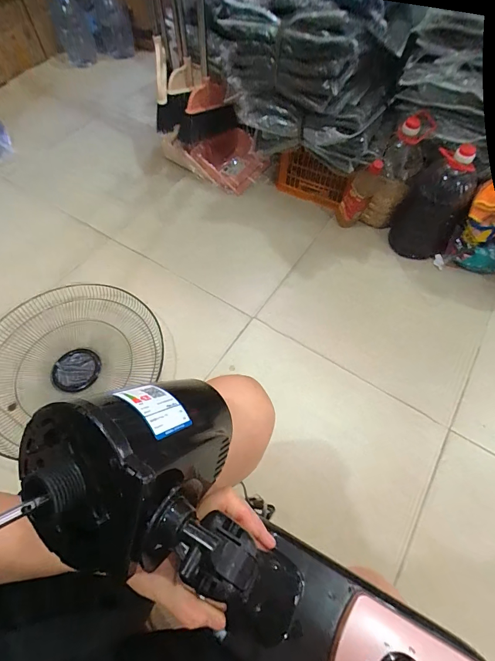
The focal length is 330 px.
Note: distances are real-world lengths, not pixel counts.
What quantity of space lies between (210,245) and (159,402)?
1066mm

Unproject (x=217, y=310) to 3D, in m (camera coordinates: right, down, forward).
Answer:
(-0.096, -0.064, 1.066)

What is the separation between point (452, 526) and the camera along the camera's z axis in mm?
767

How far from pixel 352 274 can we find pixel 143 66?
4.779ft

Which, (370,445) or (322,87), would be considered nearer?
(370,445)

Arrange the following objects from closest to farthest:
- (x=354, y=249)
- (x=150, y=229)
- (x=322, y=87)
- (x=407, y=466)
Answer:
(x=407, y=466), (x=322, y=87), (x=354, y=249), (x=150, y=229)

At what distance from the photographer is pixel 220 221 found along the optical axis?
4.191ft

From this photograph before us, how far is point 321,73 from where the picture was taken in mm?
924

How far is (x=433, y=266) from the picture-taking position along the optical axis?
113.7 cm

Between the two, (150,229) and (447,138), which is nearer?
(447,138)

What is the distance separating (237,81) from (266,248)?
52.5 cm

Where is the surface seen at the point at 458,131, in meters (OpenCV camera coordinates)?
(0.634, -0.596, 1.004)

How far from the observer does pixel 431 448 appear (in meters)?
0.83

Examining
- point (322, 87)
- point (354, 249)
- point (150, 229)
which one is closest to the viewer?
point (322, 87)

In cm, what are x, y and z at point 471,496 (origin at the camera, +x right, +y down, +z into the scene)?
(53.1, 39.3, 79.5)

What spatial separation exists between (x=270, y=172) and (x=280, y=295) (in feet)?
2.04

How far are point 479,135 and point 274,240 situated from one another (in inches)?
27.19

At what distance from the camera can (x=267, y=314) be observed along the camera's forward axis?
103.8 centimetres

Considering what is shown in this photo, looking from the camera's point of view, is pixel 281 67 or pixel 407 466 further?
pixel 281 67

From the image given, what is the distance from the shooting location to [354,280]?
42.10 inches

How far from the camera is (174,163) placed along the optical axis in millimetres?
1346

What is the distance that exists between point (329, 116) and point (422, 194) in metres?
0.37

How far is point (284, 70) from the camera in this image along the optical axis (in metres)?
1.03
